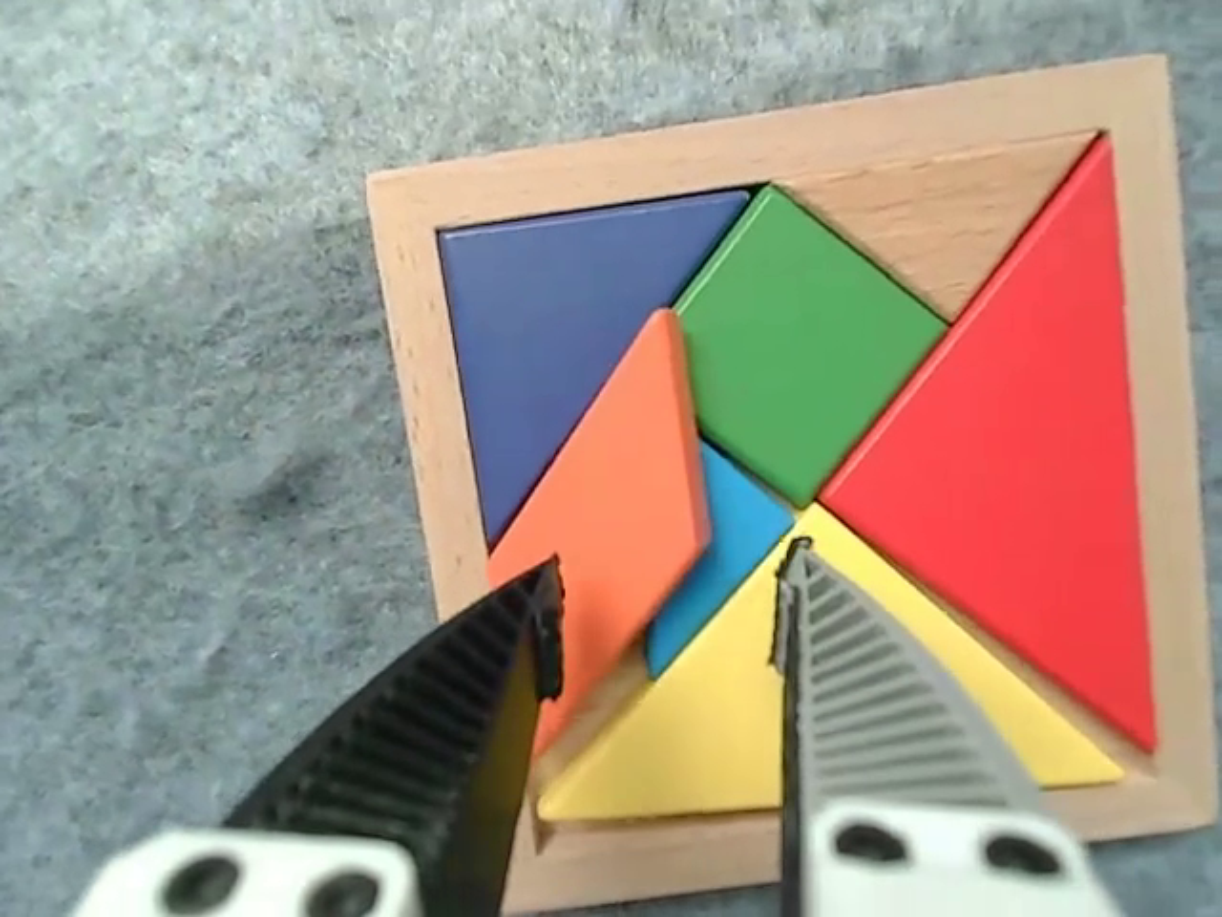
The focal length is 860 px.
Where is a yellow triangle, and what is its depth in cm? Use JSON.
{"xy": [694, 749], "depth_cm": 13.6}
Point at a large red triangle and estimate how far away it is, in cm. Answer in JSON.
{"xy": [995, 476], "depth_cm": 13.0}
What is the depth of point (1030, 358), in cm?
12.8
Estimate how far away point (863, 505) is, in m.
0.130
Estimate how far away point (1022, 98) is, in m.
0.125
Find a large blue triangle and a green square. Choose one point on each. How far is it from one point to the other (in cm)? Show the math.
Large blue triangle: pixel (554, 295), depth ≈ 12.9 cm
Green square: pixel (804, 335), depth ≈ 12.8 cm
Difference across the image ≈ 3.8 cm
Depth difference = 12.9 - 12.8 = 0.1 cm
Total distance = √(difference across the image² + depth difference²) = √(3.8² + 0.1²) = 3.8 cm
